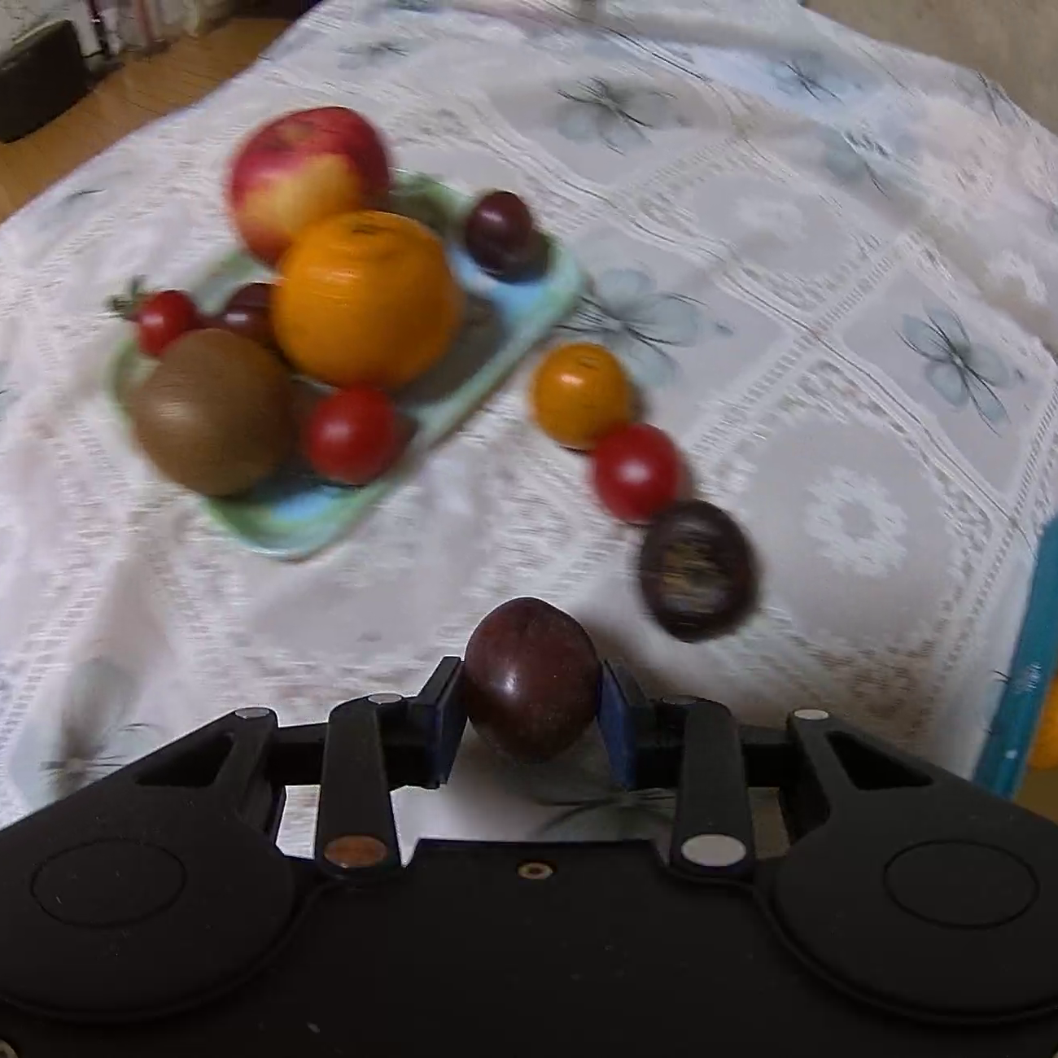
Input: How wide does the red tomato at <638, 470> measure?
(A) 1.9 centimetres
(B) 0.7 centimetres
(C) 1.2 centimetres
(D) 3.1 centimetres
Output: D
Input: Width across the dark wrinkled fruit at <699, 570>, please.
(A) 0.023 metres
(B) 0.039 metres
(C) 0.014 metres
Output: B
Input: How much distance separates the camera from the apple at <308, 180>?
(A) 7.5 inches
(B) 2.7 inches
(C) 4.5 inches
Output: A
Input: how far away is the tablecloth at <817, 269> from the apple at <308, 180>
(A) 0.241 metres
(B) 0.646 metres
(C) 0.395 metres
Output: A
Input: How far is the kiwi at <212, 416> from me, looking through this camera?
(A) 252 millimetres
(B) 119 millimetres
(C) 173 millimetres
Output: C
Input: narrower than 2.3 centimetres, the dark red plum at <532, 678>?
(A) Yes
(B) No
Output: B
